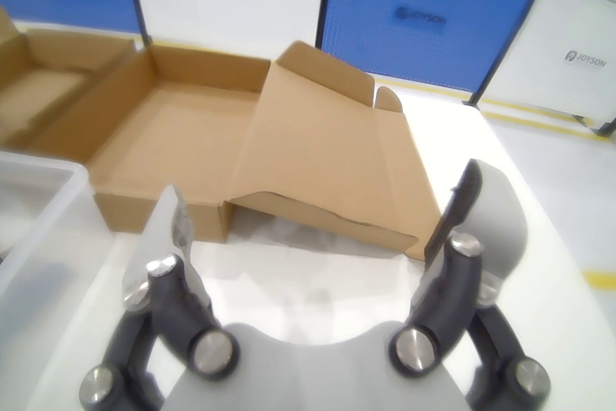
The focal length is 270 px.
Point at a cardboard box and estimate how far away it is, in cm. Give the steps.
Position in the image: (292, 138)
Endpoints: (52, 124), (418, 155)
Size in pixels = sqrt((418 - 52)**2 + (155 - 124)**2) = 367 px
True size ~ 49.3 cm
Depth = focal length * true size / size in pixels = 270 * 49.3 / 367 = 36.3 cm
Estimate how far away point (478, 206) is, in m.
0.079
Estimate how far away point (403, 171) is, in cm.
40.5
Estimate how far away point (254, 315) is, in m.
0.244
